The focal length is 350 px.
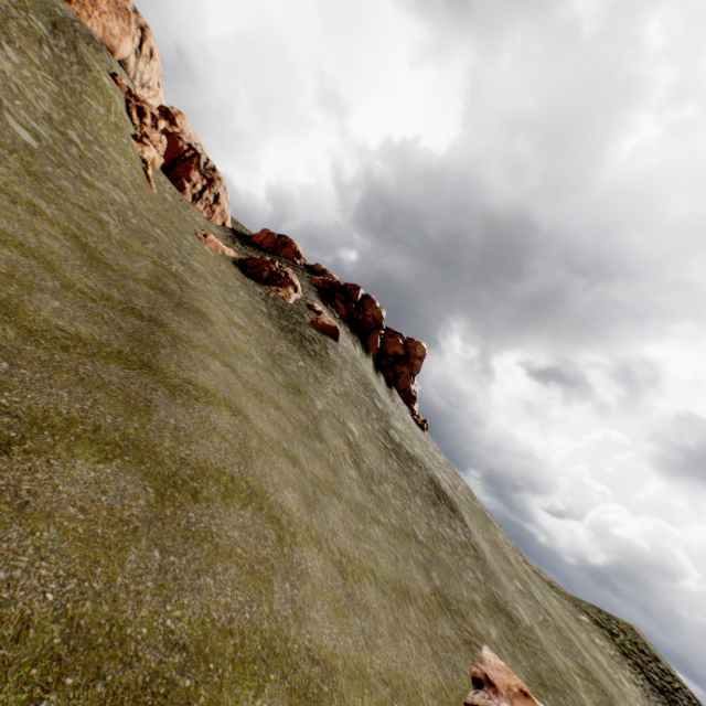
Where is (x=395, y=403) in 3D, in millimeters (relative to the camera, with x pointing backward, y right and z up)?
(-42969, 5170, -6110)

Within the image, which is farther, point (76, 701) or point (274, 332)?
point (274, 332)

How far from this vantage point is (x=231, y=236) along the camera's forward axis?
39.8 metres

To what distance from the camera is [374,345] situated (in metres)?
41.1

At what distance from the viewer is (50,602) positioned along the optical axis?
416 cm

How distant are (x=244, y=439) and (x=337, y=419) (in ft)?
36.7

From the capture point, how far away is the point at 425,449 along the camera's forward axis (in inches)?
1489

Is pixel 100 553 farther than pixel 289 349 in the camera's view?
No

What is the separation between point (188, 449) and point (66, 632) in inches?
150

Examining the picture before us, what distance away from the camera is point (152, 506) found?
6.07 meters

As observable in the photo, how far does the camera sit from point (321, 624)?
24.7 ft

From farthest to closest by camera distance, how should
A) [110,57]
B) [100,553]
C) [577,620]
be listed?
[577,620]
[110,57]
[100,553]

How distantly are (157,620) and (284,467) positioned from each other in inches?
247

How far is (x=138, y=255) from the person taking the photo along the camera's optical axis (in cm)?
1549

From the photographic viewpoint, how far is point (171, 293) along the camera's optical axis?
14.6m

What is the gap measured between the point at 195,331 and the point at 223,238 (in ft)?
88.5

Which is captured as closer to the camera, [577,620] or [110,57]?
[110,57]

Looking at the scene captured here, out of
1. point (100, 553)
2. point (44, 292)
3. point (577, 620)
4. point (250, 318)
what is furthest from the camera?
point (577, 620)

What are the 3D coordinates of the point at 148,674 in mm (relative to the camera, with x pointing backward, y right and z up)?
(-4359, -2527, -3971)

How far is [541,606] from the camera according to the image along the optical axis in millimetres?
26297

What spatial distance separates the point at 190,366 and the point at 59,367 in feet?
12.3

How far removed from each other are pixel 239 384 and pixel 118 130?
76.3ft

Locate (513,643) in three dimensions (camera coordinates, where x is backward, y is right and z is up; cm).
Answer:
(-1725, 784, -1420)
